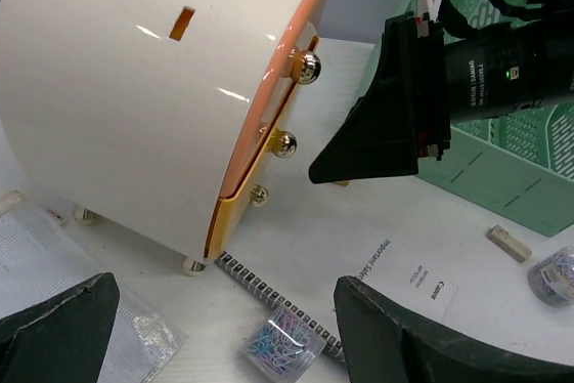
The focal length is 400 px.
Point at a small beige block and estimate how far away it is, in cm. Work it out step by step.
Location: (516, 249)
Endpoints: (491, 229), (528, 258)
Size in the image = sqrt((528 - 491)^2 + (258 - 229)^2) = 47 px
Actual size: about 5.7 cm
Depth = focal length * actual size / size in the image = 400 * 5.7 / 47 = 48.5 cm
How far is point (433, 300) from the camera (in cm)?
45.2
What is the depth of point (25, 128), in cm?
27.0
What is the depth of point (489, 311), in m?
0.47
